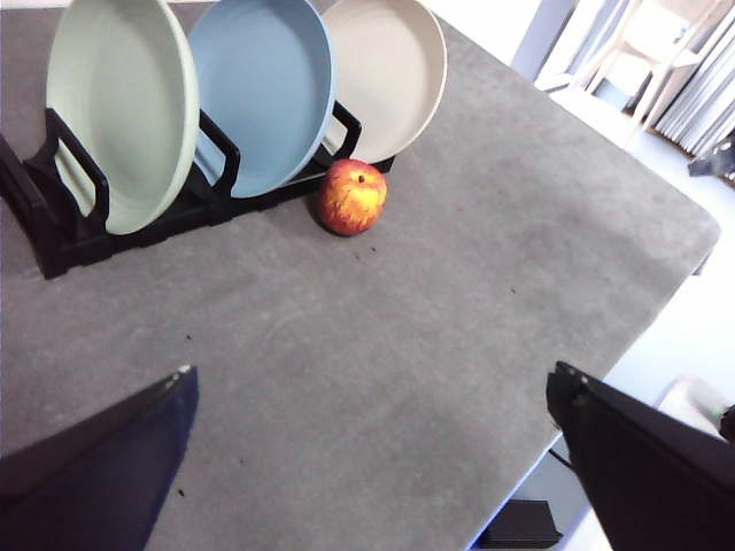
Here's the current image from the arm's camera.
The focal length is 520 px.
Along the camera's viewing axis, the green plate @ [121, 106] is 44.9 cm out.
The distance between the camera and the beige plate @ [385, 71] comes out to 62.2 cm.
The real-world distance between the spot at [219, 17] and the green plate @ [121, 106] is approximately 14.8 cm.
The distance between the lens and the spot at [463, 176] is 72.3 cm.
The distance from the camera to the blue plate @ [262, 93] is 51.8 cm.
